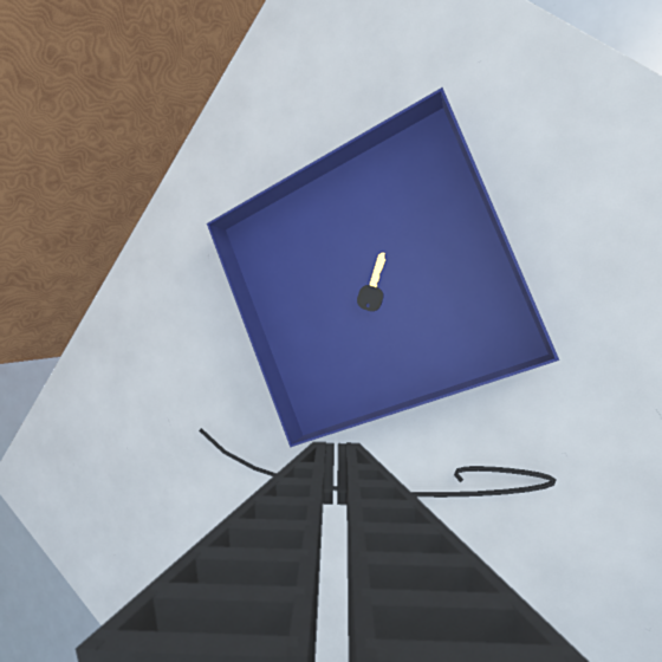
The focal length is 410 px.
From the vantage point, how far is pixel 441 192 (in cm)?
36.7

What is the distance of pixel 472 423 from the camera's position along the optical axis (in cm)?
37.3

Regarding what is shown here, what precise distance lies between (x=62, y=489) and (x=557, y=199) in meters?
0.67

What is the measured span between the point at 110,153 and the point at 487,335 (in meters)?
0.66

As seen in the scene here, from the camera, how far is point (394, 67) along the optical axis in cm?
37.7

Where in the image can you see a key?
(371, 290)

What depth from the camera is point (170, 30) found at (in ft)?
2.00

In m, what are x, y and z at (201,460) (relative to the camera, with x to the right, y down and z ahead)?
(-0.150, 0.150, 0.472)

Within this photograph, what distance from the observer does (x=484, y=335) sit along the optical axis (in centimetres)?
36.2

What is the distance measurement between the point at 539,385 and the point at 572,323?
60 millimetres

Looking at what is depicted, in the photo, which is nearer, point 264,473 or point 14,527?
point 264,473

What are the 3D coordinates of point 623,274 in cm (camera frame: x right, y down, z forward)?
(23.6, -4.5, 32.8)

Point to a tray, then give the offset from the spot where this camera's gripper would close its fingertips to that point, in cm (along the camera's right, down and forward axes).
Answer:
(424,280), offset (8.5, -8.0, 26.0)

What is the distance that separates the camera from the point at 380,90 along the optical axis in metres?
0.38

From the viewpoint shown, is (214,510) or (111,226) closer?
(214,510)

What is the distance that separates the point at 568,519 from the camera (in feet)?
1.15

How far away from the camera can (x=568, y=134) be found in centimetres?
33.5

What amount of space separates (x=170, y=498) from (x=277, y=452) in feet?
0.53

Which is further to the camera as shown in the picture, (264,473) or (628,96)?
(264,473)
